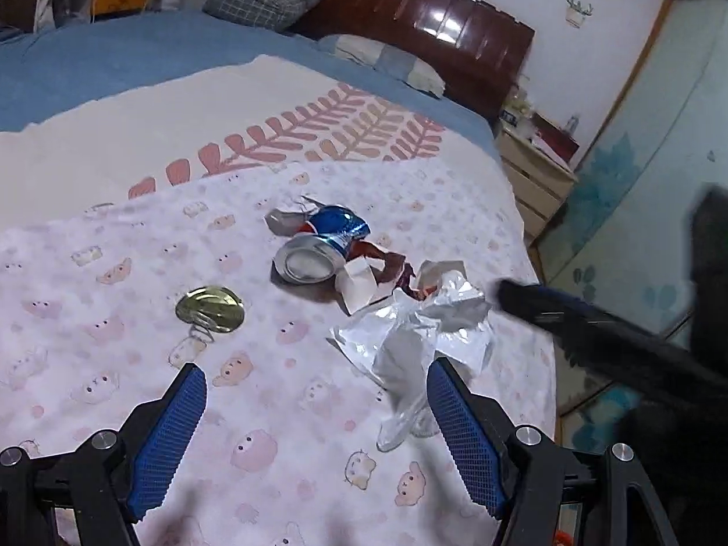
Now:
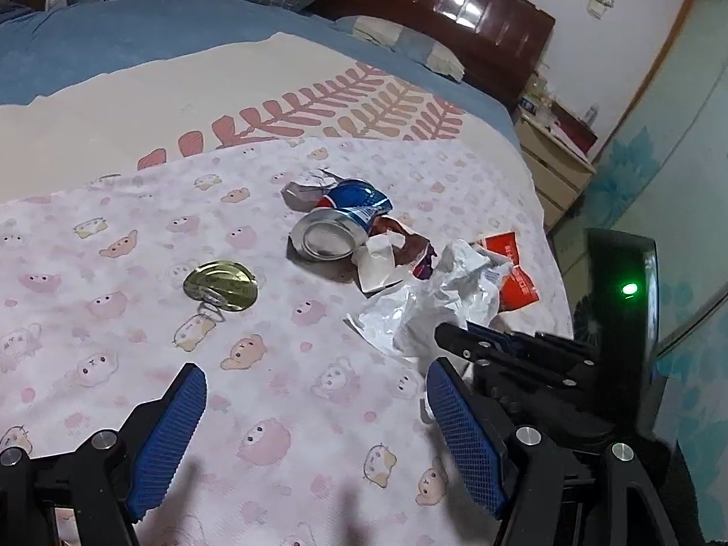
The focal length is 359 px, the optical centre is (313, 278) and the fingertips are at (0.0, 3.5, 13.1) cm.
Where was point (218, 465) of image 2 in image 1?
[213, 472]
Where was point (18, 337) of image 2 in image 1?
[25, 359]
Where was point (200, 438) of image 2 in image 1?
[196, 449]
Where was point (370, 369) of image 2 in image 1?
[350, 382]
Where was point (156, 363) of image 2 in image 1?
[153, 381]
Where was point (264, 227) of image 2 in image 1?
[249, 253]
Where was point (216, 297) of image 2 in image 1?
[206, 320]
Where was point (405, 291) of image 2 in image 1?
[389, 309]
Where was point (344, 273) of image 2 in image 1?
[325, 295]
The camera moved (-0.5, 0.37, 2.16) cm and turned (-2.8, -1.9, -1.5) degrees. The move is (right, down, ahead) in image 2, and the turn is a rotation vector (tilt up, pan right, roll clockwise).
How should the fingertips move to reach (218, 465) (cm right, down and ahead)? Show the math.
In image 1: (213, 472)
Lens distortion: too large to triangulate
Depth ≈ 15.7 cm
Right of the camera ≈ -4.7 cm
Down from the camera ≈ 9.3 cm
From the fingertips = (right, down, depth) - fingertips = (-4.7, 9.3, 15.7) - (0.0, 3.5, 13.1) = (-4.7, 5.8, 2.6) cm
If I closed now, would that point be between the fingertips? no
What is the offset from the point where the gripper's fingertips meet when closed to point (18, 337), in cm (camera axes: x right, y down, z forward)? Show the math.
In image 1: (25, 359)
Lens distortion: large, but it has little effect on this depth
Without the rotation = (25, 359) rotated by (2.8, 1.9, 1.5) degrees = (45, 332)
Parallax in x = 45 - 18 = 27 px
Pixels from centre = 45 - 313 = -268 px
Depth = (focal length * move right - pixels from centre * move ahead) / parallax = (359 * (-0.5) - (-268) * 2.16) / 27 = (-179.5 - (-578.88)) / 27 = 399.38 / 27 = 14.8 cm
Right of the camera ≈ -16.6 cm
Down from the camera ≈ 3.3 cm
From the fingertips = (right, down, depth) - fingertips = (-16.6, 3.3, 14.8) - (0.0, 3.5, 13.1) = (-16.6, -0.2, 1.7) cm
If I closed now, would that point be between the fingertips? no
